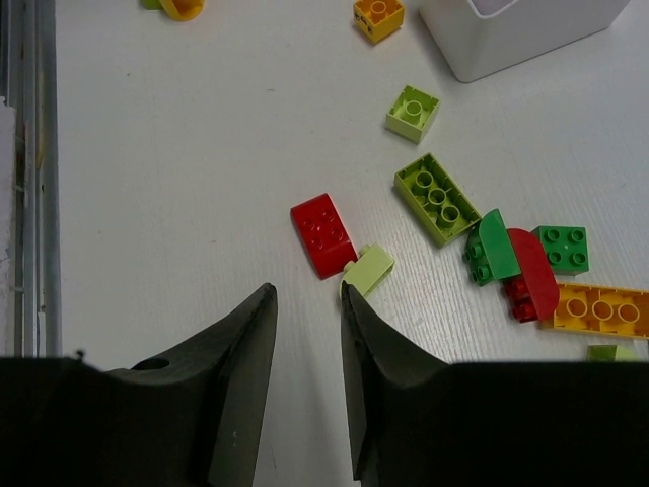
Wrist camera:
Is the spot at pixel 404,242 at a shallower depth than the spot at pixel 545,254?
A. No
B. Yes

A.

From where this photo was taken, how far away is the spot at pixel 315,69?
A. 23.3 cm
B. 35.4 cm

B.

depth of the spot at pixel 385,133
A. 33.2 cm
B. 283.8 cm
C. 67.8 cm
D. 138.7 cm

A.

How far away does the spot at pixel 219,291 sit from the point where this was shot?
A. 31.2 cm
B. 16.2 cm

A.

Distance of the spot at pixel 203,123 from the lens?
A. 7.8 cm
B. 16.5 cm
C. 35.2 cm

C.

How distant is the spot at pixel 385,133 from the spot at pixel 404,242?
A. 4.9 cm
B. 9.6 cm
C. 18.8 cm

B.

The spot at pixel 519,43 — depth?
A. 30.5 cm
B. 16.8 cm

A.

